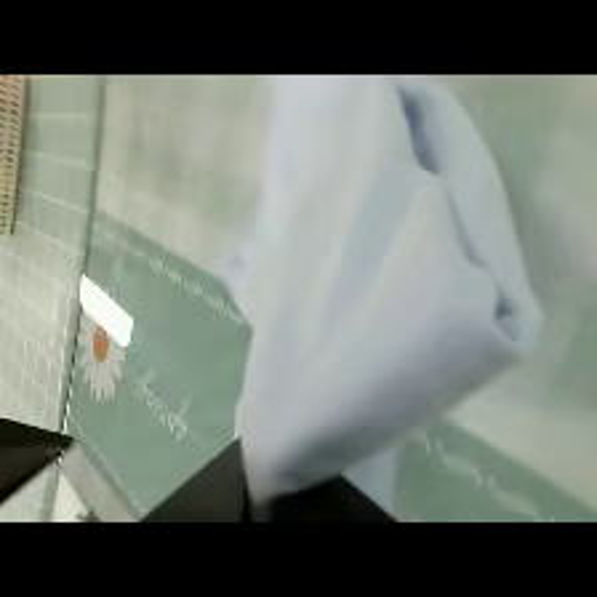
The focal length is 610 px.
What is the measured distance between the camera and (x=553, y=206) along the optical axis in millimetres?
275

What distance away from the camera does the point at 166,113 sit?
0.546 m

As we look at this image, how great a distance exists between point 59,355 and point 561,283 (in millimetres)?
656

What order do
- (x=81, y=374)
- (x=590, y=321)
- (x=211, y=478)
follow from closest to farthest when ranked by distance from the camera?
(x=211, y=478) → (x=590, y=321) → (x=81, y=374)

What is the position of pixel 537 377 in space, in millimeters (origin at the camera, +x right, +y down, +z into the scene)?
(129, 21, 285)

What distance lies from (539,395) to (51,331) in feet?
2.200

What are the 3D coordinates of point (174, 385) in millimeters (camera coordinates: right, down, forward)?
(-78, 49, 560)

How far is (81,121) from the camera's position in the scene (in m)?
0.703

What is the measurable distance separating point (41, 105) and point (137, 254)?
0.339 meters

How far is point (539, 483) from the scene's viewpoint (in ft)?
0.949

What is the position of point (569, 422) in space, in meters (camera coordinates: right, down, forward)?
(0.139, 0.041, 0.275)

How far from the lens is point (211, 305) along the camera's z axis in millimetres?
502

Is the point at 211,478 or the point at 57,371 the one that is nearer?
the point at 211,478

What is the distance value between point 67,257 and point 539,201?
1.969ft

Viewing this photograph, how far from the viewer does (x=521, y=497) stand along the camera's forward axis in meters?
0.297

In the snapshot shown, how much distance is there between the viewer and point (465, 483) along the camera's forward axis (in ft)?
1.054

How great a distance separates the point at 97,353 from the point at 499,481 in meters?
0.500

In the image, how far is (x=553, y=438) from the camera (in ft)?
0.926

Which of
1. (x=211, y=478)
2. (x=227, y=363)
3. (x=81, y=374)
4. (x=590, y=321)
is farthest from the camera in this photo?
(x=81, y=374)

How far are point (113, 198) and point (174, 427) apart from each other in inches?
10.03

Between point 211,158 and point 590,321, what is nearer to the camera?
point 590,321

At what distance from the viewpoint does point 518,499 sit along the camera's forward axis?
0.299 meters

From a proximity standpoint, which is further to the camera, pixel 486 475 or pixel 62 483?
pixel 62 483
